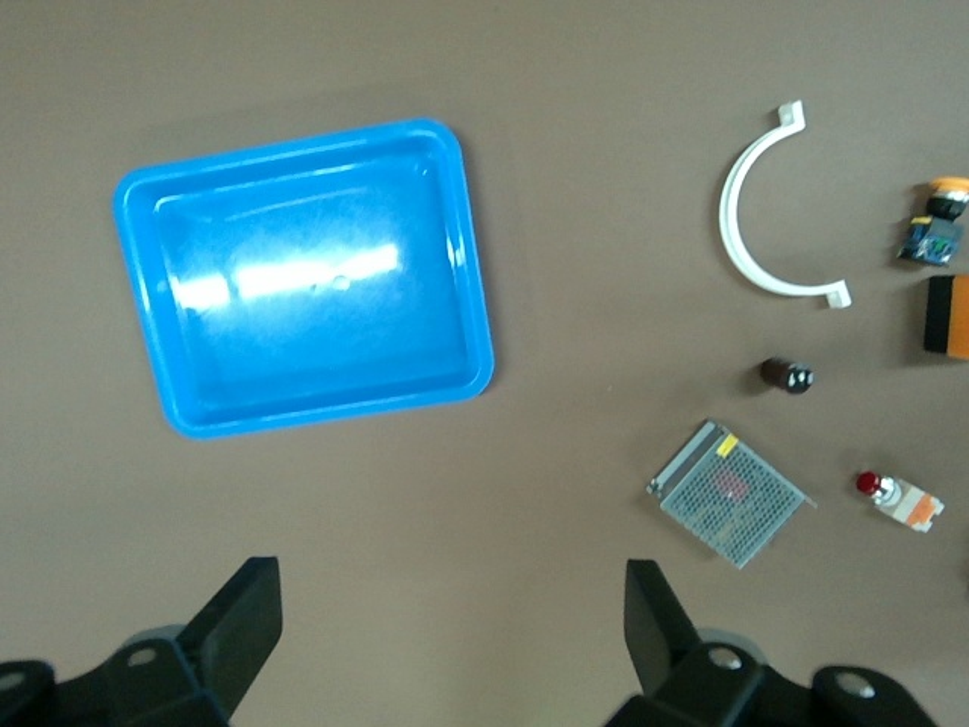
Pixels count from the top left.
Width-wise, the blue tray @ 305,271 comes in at 33.2 centimeters.
